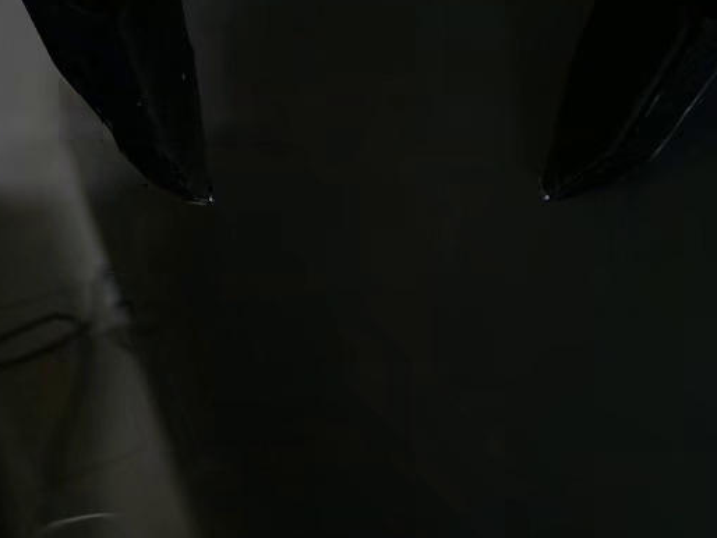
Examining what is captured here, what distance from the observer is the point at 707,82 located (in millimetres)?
75

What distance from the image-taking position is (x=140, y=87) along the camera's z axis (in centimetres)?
7.3

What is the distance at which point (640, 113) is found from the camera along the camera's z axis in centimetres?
7.9

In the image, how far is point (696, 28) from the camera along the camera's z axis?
0.07 metres

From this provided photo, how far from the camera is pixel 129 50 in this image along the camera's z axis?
0.07 metres

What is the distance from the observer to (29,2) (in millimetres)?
63

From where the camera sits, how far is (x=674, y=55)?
7.1 cm

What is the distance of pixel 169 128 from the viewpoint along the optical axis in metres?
0.08
